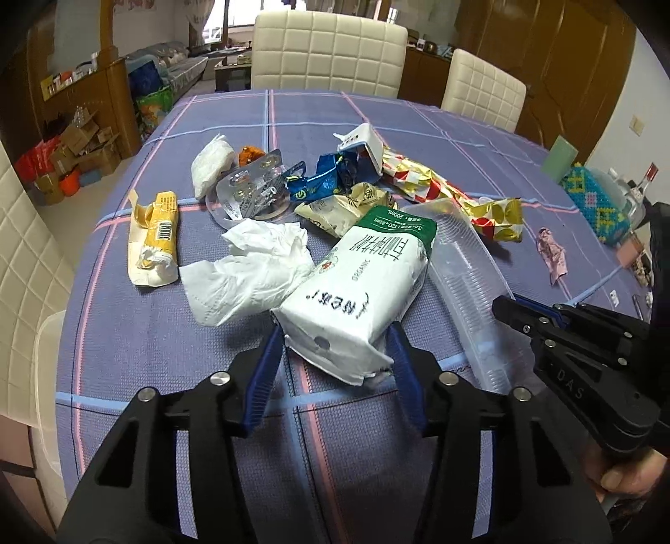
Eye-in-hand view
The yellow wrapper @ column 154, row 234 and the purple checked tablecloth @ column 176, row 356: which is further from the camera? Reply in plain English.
I think the yellow wrapper.

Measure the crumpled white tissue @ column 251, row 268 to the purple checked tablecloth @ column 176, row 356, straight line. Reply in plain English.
~7.3 cm

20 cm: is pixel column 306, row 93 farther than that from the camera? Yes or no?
Yes

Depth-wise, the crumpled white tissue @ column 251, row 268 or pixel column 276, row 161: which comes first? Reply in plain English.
The crumpled white tissue @ column 251, row 268, by the look of it.

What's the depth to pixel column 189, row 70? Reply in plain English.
Pixel column 189, row 70 sits about 231.3 cm away.

